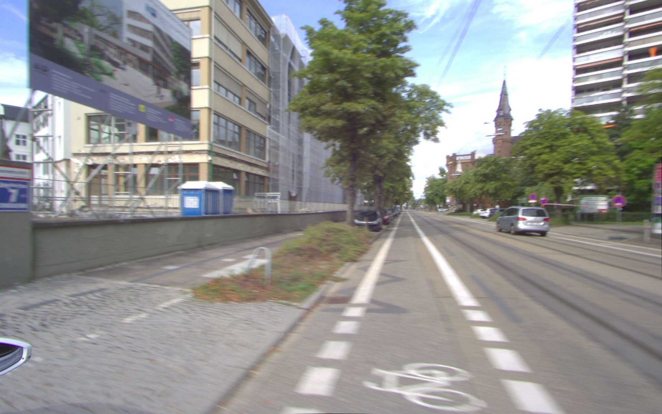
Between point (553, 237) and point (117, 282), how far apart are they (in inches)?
871

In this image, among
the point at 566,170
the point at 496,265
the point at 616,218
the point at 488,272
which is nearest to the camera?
the point at 488,272

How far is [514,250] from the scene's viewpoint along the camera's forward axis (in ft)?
42.3

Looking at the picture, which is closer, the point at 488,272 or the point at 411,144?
the point at 488,272

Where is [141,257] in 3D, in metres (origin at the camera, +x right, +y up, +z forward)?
(-4.70, -1.06, 8.40)

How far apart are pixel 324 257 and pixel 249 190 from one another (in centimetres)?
2662

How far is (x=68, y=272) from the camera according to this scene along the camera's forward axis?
6574 mm

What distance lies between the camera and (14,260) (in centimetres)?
527

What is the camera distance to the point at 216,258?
30.3ft

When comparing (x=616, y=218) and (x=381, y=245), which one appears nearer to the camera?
(x=381, y=245)

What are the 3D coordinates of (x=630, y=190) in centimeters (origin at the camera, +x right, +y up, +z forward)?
(3187, 231, 3602)

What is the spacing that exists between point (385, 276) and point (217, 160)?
23.5m

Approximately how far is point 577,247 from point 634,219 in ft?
100

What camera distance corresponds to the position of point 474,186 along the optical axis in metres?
60.4

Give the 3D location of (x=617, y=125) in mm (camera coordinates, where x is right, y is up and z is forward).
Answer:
(34545, 10265, 40970)

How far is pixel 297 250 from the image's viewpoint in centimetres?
930

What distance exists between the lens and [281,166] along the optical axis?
38217mm

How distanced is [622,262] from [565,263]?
213 centimetres

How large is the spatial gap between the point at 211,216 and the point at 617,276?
11384mm

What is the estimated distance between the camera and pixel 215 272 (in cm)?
766

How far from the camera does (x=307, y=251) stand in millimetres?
9324

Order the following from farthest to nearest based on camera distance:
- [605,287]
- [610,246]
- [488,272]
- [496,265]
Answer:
[610,246]
[496,265]
[488,272]
[605,287]

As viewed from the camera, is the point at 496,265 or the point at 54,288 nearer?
the point at 54,288
